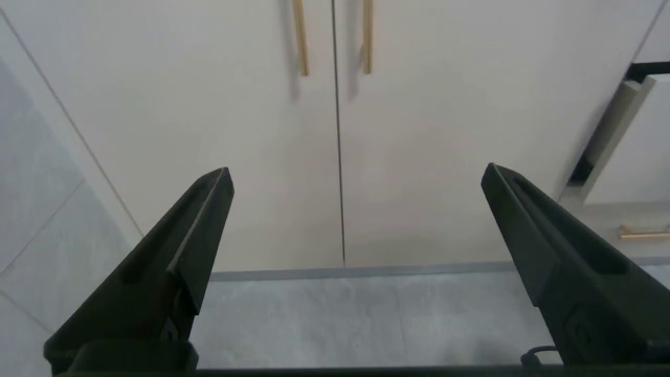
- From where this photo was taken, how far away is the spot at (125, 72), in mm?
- roughly 449mm
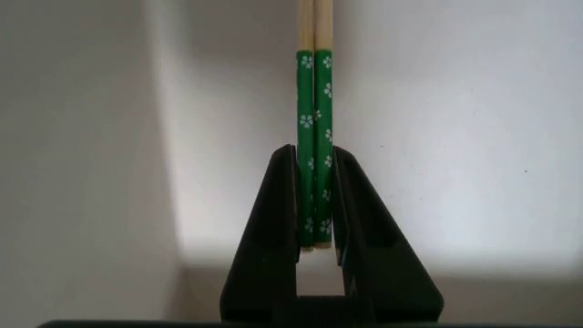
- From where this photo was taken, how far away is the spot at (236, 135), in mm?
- roughly 202mm
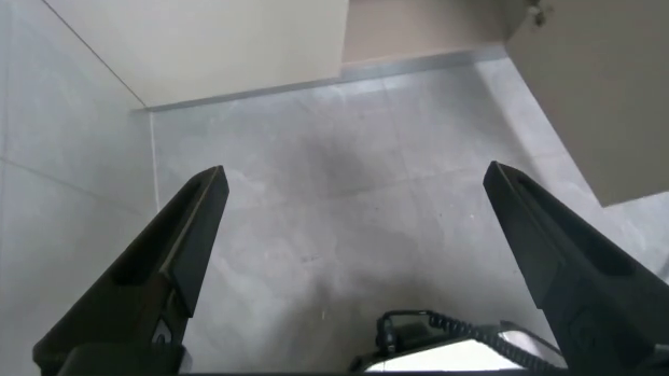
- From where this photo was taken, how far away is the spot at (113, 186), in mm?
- roughly 602mm
